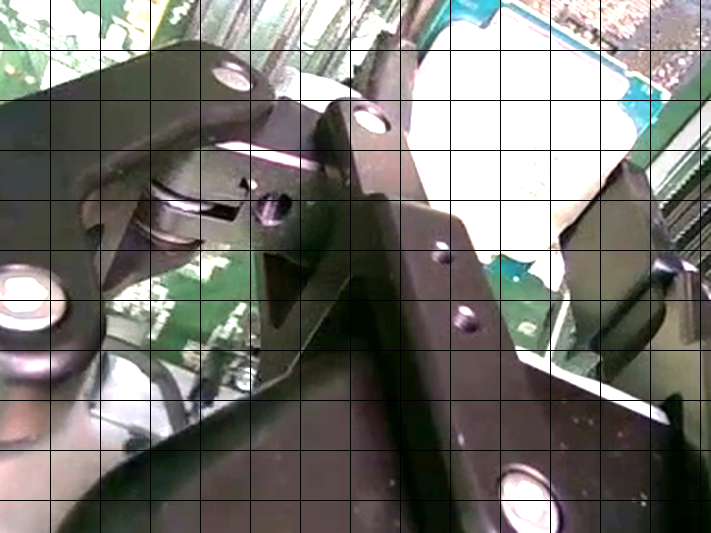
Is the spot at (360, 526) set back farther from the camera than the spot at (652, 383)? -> nope
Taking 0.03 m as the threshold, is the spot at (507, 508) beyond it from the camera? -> yep
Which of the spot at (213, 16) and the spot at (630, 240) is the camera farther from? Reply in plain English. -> As for the spot at (213, 16) and the spot at (630, 240), the farther away is the spot at (213, 16).
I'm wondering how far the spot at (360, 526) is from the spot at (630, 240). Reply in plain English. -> As the crow flies, the spot at (630, 240) to the spot at (360, 526) is 0.085 m.
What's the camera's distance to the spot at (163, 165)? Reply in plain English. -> Along the camera's viewing axis, the spot at (163, 165) is 0.094 m out.
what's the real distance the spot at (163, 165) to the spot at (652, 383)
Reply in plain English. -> Taking depth into account, the spot at (163, 165) and the spot at (652, 383) are 0.070 m apart.
